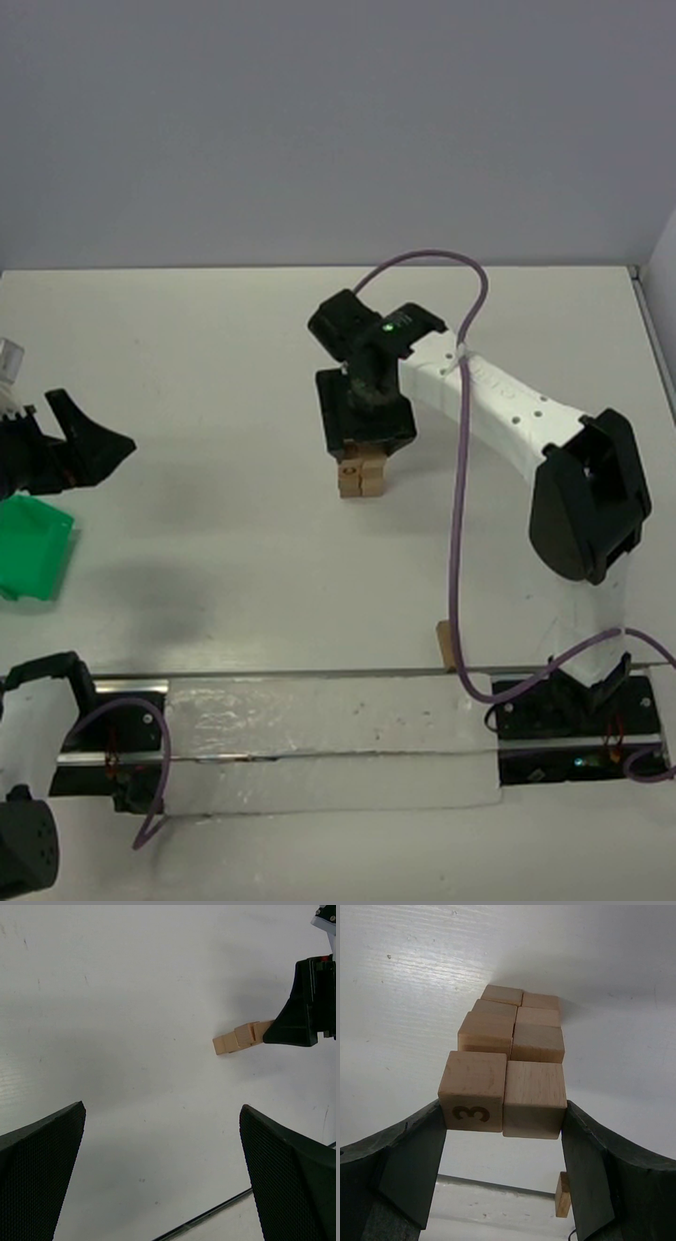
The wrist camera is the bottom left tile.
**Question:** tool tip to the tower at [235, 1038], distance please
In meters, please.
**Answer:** About 0.326 m

